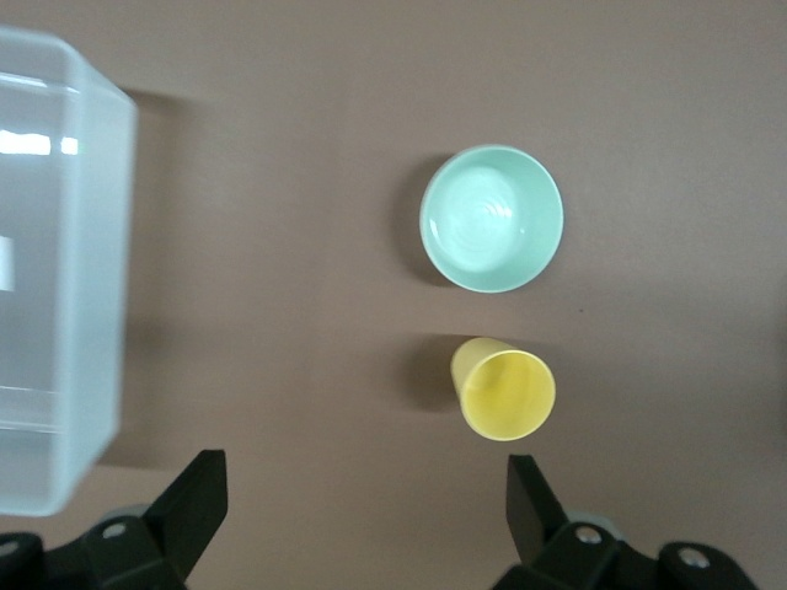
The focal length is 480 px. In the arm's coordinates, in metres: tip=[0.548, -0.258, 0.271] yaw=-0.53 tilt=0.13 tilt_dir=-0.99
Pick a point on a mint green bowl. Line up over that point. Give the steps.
Mint green bowl: pixel (490, 208)
Going straight down, the gripper lands at: (351, 324)
Gap right in the image ≈ 0.130 m
Gap up in the image ≈ 0.104 m
Image right, in the arm's axes = (cos(yaw), sin(yaw)) = (cos(-0.53), sin(-0.53)) = (0.863, -0.506)
Image up, in the arm's axes = (-sin(yaw), cos(yaw)) = (0.506, 0.863)
Move = gap right × image right + gap up × image up = 0.130 × (0.863, -0.506) + 0.104 × (0.506, 0.863) = (0.165, 0.024) m
Goal = tip + move = (0.548, -0.258) + (0.165, 0.024) = (0.713, -0.234) m
Length of the move = √(0.165² + 0.024²) = 0.167 m
Lined up already (within 0.02 m)? 0.167 ≥ 0.02, so no
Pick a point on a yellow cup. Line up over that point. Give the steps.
Yellow cup: pixel (504, 384)
Going straight down, the gripper lands at: (351, 324)
Gap right in the image ≈ 0.142 m
Gap up in the image ≈ -0.060 m
Image right, in the arm's axes = (cos(yaw), sin(yaw)) = (cos(-0.53), sin(-0.53)) = (0.863, -0.506)
Image up, in the arm's axes = (-sin(yaw), cos(yaw)) = (0.506, 0.863)
Move = gap right × image right + gap up × image up = 0.142 × (0.863, -0.506) + (-0.060) × (0.506, 0.863) = (0.092, -0.124) m
Goal = tip + move = (0.548, -0.258) + (0.092, -0.124) = (0.640, -0.382) m
Length of the move = √(0.092² + (-0.124)²) = 0.154 m
Lined up already (within 0.02 m)? 0.154 ≥ 0.02, so no
